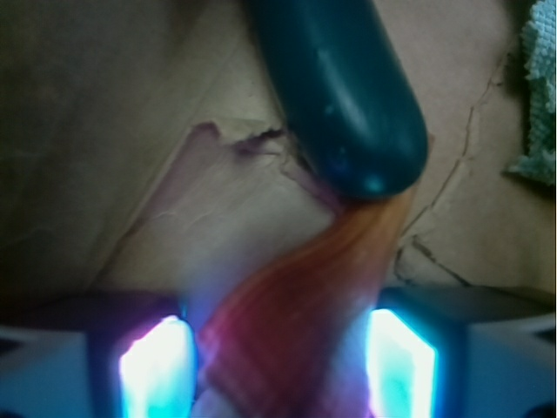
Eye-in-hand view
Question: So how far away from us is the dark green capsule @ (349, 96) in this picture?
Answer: 5.6 cm

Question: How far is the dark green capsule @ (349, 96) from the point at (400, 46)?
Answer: 2.9 cm

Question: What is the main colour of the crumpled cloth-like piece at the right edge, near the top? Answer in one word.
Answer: Green

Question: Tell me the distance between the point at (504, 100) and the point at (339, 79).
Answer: 5.1 cm

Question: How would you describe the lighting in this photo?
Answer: Dim, with bright glowing spots near the bottom

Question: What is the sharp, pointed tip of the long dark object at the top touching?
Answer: The long dark object's visible end is rounded, not sharp or pointed.

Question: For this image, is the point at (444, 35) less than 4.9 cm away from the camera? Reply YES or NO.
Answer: NO

